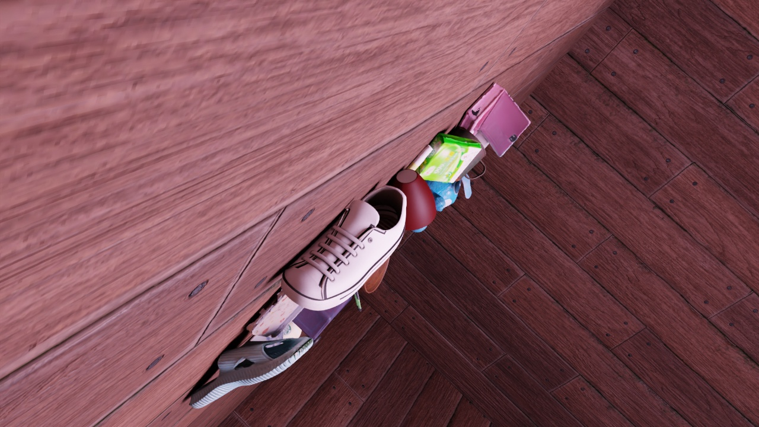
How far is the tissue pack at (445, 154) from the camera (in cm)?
101.5
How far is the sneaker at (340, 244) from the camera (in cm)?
76.9
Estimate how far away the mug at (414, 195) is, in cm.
94.6
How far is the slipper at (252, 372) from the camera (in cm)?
91.3
